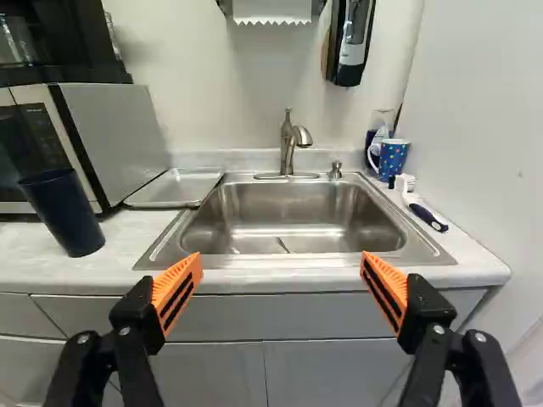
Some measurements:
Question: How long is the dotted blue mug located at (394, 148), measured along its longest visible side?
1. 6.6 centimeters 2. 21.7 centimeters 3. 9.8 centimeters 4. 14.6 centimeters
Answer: 4. 14.6 centimeters

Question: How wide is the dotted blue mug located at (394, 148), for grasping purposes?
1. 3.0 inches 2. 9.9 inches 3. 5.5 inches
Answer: 1. 3.0 inches

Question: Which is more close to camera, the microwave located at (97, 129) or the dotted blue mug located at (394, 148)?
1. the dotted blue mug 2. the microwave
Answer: 2. the microwave

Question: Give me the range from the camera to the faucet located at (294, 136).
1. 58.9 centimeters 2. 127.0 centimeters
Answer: 1. 58.9 centimeters

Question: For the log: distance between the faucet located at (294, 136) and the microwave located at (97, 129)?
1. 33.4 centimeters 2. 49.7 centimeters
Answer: 2. 49.7 centimeters

